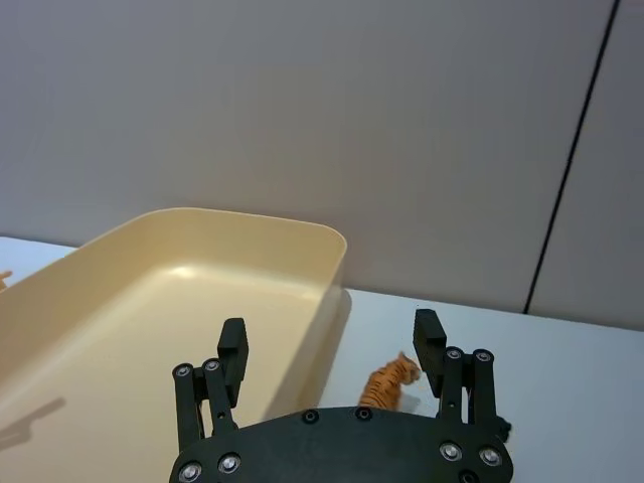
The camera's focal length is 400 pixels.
From the lens, the surface at (211,62) is about 40 cm away.
Between the surface at (251,257) and the surface at (225,366), the one that lies farther from the camera is the surface at (251,257).
The surface at (211,62) and the surface at (318,261) are 23 cm apart.
Measured point to point, the surface at (225,366) and the surface at (251,257) are 31 cm apart.
The estimated depth of the surface at (257,376) from the camera is 35 cm.
From the lens, the surface at (99,317) is about 40 cm away.
The camera's distance to the surface at (318,261) comes out to 44 cm.
The distance from the surface at (182,342) to the surface at (99,317) is 10 cm.
